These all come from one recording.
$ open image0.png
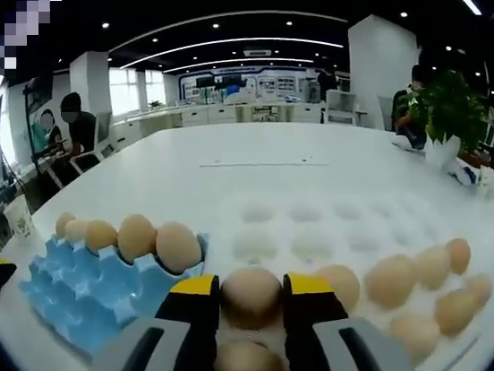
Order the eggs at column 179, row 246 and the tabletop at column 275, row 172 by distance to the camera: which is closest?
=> eggs
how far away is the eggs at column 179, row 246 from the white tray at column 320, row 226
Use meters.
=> 0.13
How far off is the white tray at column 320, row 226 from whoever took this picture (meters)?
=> 0.18
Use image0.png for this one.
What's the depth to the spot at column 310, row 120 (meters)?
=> 2.46
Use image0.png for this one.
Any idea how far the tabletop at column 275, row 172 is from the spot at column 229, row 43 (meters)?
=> 6.04
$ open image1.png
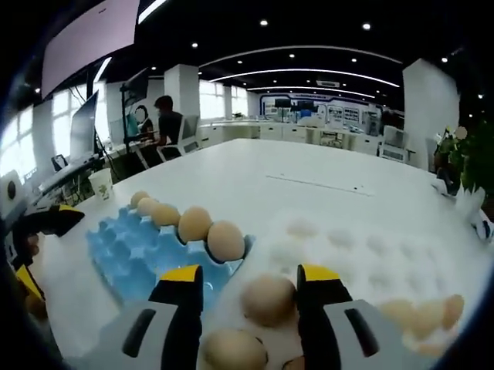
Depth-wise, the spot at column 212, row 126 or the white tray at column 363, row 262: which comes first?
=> white tray at column 363, row 262
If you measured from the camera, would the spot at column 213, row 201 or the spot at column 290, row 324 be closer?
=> spot at column 290, row 324
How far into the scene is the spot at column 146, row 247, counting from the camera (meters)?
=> 0.15
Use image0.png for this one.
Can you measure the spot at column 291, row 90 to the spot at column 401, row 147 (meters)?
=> 6.09
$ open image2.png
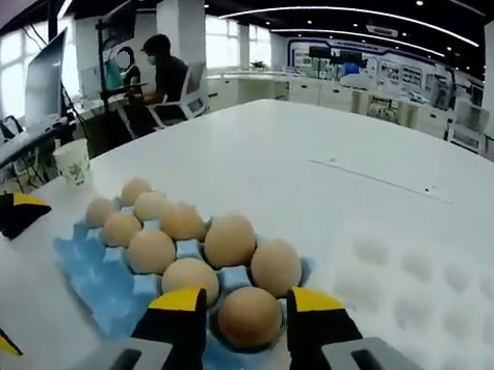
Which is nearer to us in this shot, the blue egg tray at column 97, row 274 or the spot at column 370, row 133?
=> blue egg tray at column 97, row 274
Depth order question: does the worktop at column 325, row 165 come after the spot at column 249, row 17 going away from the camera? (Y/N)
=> N.
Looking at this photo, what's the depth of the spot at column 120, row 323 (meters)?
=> 0.11
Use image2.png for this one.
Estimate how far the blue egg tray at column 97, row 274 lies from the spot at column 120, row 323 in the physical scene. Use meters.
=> 0.06
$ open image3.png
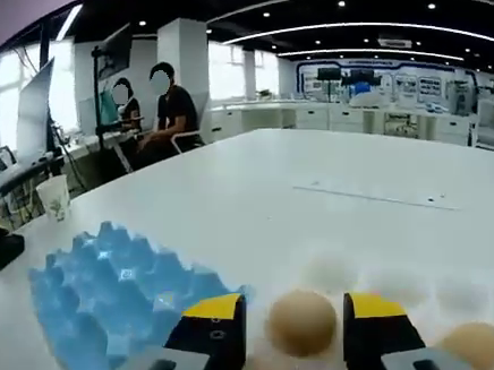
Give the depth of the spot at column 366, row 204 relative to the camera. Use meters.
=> 0.32
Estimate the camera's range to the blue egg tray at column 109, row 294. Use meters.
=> 0.16
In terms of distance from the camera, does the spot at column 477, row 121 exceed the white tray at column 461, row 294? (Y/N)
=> Y.
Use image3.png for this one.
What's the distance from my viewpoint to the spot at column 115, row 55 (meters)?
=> 1.35
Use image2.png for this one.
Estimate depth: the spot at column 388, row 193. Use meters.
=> 0.31
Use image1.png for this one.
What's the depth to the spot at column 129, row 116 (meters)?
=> 1.23
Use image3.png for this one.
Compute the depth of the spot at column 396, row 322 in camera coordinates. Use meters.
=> 0.07
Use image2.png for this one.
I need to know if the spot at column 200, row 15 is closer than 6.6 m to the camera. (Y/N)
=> Y.
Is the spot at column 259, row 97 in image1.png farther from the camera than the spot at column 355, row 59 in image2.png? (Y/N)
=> Y.
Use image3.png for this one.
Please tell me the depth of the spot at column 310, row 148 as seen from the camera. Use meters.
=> 0.67
